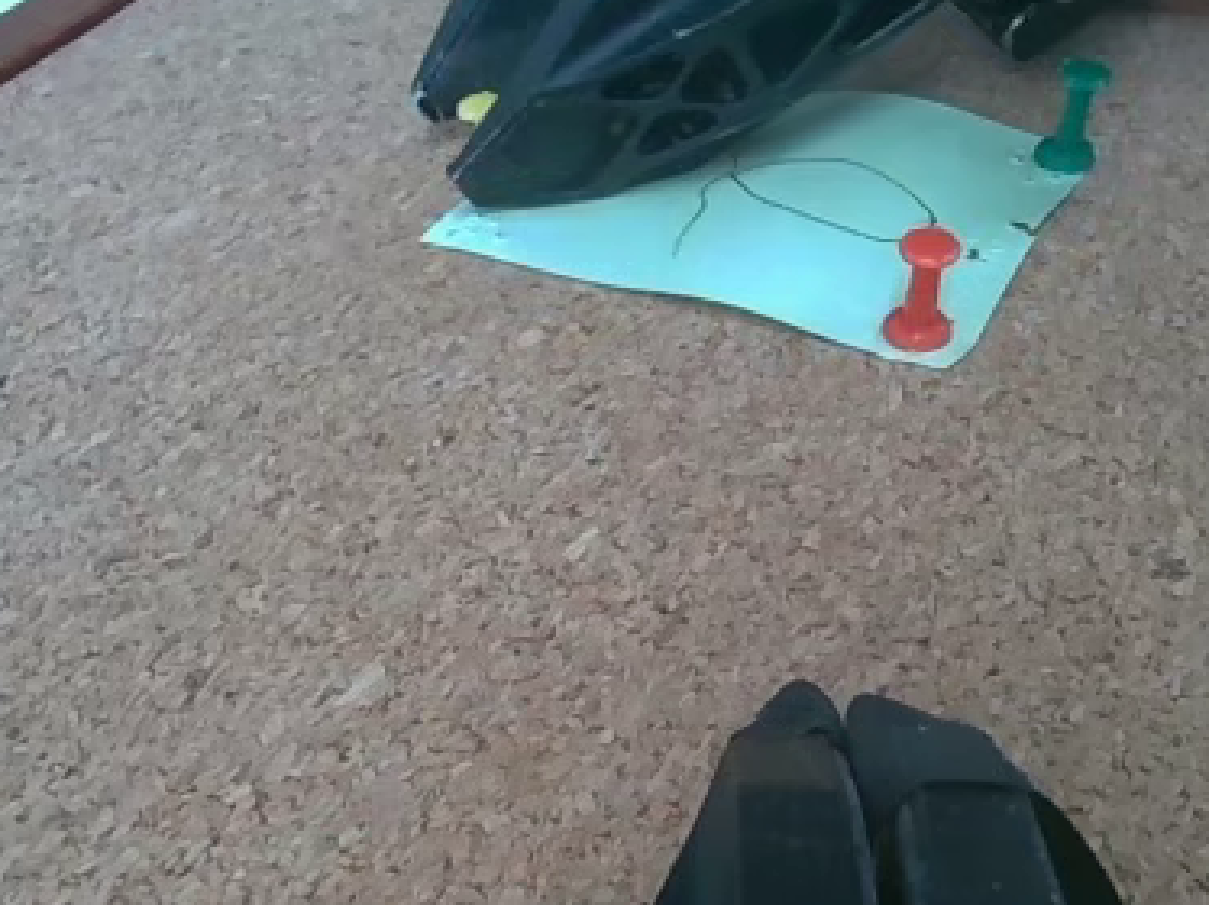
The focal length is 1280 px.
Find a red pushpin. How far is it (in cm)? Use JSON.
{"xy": [916, 331], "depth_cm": 14.3}
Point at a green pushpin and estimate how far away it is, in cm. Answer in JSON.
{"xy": [1068, 153], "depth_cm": 16.1}
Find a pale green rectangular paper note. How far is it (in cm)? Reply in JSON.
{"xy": [793, 244], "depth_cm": 15.4}
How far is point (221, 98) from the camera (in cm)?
19.8
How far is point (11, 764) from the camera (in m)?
0.12
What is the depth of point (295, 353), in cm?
15.3
